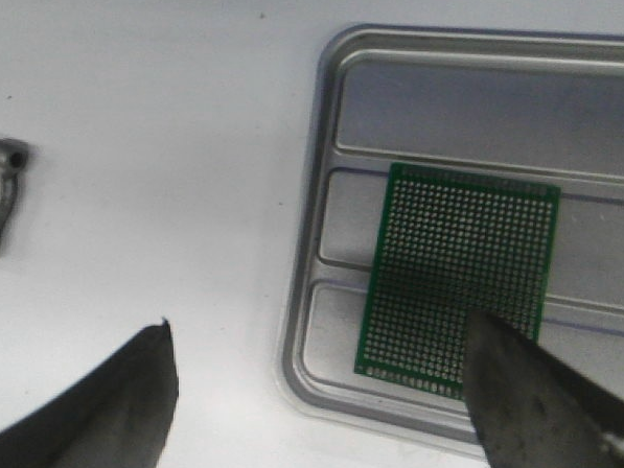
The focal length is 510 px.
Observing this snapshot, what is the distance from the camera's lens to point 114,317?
8.59 inches

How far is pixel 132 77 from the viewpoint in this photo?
0.23m

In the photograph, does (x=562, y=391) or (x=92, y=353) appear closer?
(x=562, y=391)

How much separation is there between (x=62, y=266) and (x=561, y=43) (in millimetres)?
219

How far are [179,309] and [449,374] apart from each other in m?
0.11

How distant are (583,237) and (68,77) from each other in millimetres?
225

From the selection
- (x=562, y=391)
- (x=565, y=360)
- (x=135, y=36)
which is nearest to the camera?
(x=562, y=391)

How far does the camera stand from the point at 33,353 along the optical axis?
22.4cm

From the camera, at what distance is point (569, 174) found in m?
0.19

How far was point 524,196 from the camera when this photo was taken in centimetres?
18.8

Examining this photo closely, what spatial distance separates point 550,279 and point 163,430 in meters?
0.14

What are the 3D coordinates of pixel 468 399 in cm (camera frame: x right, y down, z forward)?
(3.4, 3.6, 11.5)

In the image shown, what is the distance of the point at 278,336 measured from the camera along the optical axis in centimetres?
20.2

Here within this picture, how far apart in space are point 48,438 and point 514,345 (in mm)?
78

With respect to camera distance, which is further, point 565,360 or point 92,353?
point 92,353

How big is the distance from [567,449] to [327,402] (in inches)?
5.04

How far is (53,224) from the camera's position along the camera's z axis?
0.23 m

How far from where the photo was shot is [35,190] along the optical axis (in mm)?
232

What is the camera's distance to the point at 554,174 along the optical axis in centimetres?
18.7

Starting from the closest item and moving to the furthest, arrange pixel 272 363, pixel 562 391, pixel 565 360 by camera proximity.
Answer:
pixel 562 391
pixel 565 360
pixel 272 363

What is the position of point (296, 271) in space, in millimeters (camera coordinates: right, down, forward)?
(-6, 14, 201)

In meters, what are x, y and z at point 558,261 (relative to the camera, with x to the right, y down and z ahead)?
(0.087, 0.010, 0.184)
